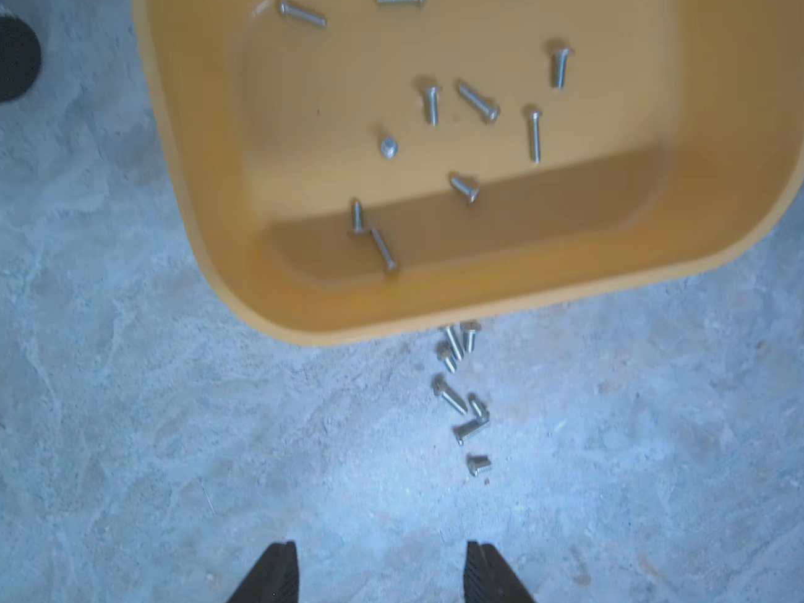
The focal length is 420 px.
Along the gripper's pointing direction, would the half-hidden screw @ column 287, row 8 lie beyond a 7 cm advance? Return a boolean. True
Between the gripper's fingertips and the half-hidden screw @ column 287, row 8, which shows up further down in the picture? The gripper's fingertips.
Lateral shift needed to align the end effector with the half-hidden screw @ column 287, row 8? Left by 4.7 cm.
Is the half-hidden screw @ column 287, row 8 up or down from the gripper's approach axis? Up.
